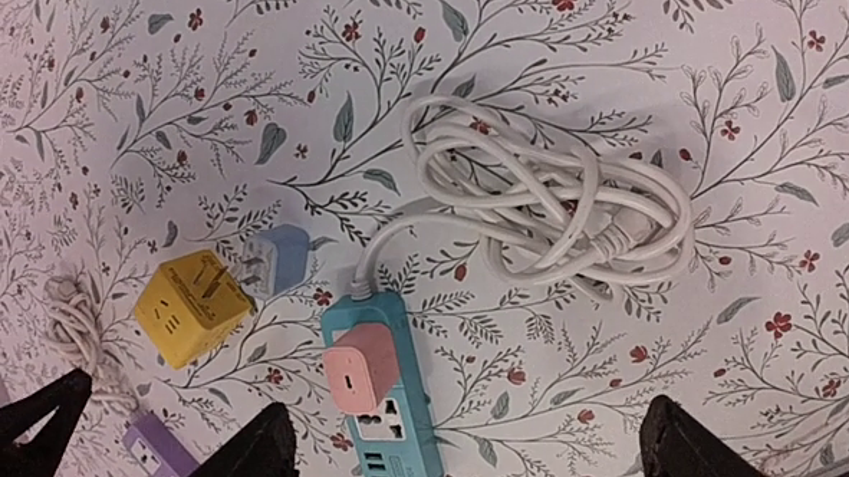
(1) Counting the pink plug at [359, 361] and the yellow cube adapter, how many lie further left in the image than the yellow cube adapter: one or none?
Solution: None.
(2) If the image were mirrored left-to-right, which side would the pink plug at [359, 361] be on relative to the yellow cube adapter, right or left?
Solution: Left.
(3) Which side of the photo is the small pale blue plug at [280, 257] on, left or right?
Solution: Left.
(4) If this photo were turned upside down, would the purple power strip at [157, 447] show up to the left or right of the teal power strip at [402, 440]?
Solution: Right.
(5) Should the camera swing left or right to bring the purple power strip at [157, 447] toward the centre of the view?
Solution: Left.
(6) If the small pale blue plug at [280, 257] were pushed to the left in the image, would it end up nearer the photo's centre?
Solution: No.
